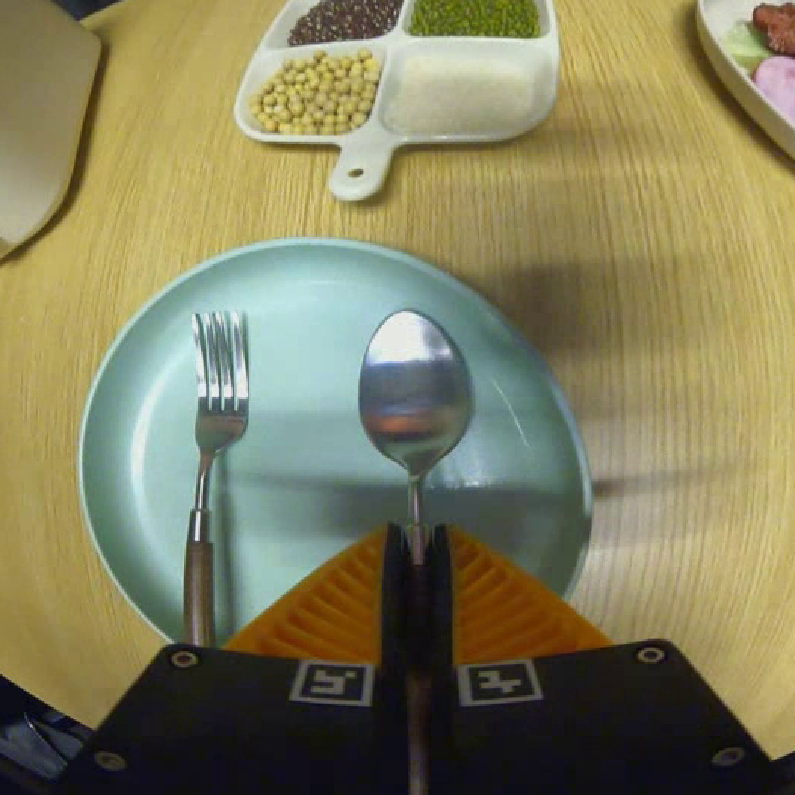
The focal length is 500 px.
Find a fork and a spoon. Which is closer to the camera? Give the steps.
Fork: at (215, 325), depth ≈ 19.5 cm
Spoon: at (416, 390), depth ≈ 17.0 cm
Comparison: 17.0 < 19.5
Answer: spoon
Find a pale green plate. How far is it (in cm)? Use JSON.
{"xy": [309, 488], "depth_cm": 18.5}
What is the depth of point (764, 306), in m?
0.172
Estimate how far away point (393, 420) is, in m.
0.168
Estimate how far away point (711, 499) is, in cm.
16.3
